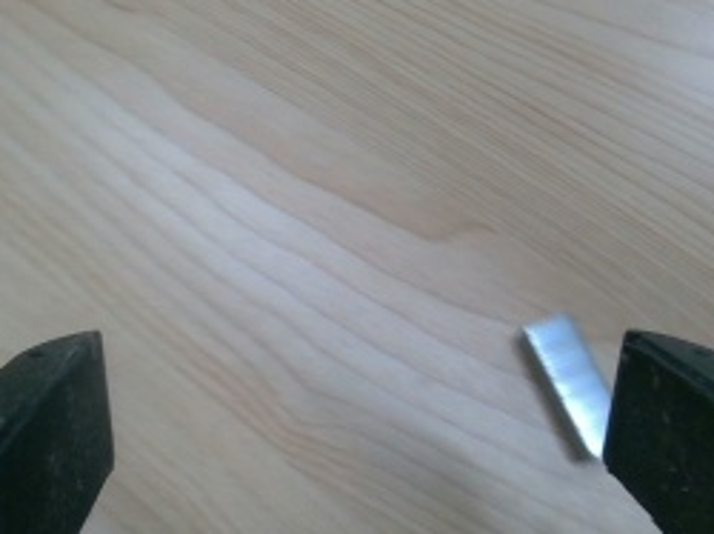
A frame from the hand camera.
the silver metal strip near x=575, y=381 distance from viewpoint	15.4 cm.
